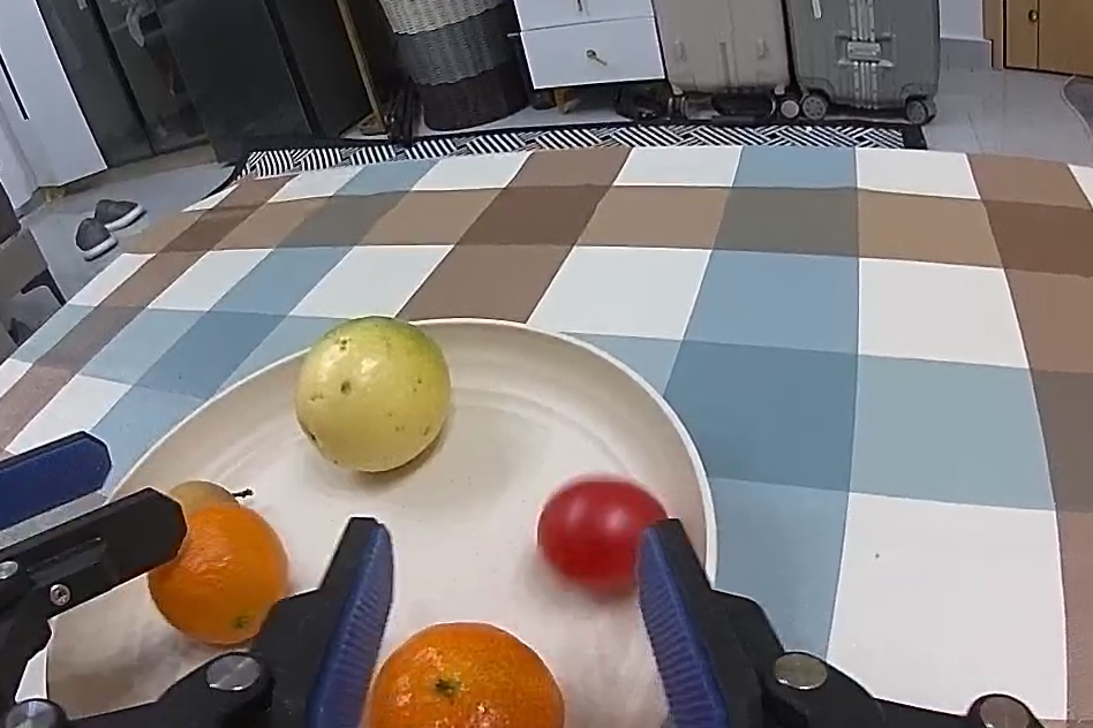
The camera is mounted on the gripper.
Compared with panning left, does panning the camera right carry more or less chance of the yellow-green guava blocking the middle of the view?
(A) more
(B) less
(B) less
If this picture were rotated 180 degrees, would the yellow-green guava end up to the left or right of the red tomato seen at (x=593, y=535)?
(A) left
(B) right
(B) right
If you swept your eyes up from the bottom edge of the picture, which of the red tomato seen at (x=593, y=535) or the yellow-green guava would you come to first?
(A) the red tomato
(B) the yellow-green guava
(A) the red tomato
